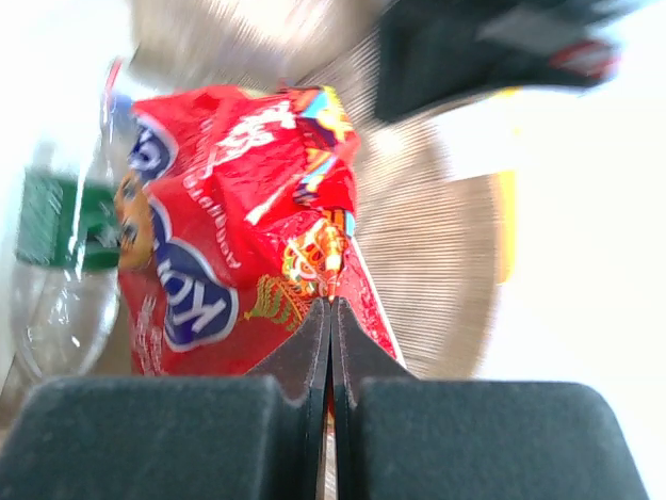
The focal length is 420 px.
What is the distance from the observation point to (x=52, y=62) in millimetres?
320

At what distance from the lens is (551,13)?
146 mm

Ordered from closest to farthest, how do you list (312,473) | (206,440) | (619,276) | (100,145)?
(206,440)
(312,473)
(100,145)
(619,276)

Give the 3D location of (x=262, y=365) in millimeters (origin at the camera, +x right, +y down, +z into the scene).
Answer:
(-15, 24, 88)

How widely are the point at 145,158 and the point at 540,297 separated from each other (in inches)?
24.85

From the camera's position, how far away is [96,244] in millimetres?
283

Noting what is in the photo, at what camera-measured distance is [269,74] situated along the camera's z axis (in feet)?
0.99

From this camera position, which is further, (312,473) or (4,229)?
(4,229)

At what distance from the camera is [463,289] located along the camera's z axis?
25.4cm

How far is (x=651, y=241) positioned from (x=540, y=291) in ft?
0.53

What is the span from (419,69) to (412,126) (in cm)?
5.7

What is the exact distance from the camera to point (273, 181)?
0.508 feet

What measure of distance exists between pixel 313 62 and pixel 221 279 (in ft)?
0.59

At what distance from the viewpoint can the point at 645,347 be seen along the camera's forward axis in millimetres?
537

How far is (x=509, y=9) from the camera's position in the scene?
152 millimetres

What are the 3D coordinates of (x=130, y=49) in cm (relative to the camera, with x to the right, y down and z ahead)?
(-17.4, -17.2, 35.9)

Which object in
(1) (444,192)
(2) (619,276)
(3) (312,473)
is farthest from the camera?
(2) (619,276)

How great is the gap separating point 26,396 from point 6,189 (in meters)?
0.15

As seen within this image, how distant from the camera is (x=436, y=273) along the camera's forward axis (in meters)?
0.26

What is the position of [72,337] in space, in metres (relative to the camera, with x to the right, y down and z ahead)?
(-0.195, 0.066, 0.312)

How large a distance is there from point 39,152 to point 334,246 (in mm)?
279

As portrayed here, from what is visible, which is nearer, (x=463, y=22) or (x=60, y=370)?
(x=463, y=22)

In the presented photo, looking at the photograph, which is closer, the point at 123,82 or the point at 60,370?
the point at 60,370
